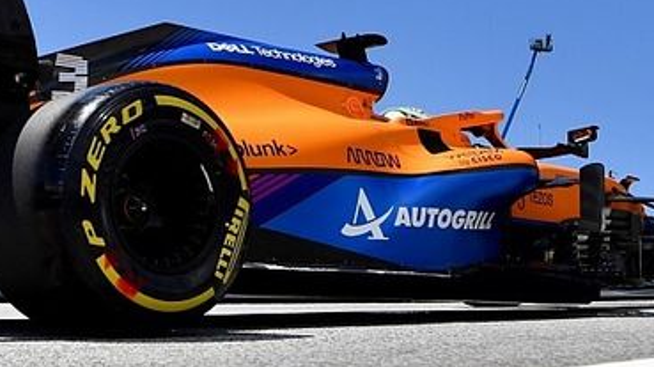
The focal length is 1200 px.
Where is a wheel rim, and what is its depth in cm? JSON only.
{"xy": [165, 203], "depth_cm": 334.3}
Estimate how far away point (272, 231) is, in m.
4.039
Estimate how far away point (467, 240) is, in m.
4.849
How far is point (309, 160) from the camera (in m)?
4.206
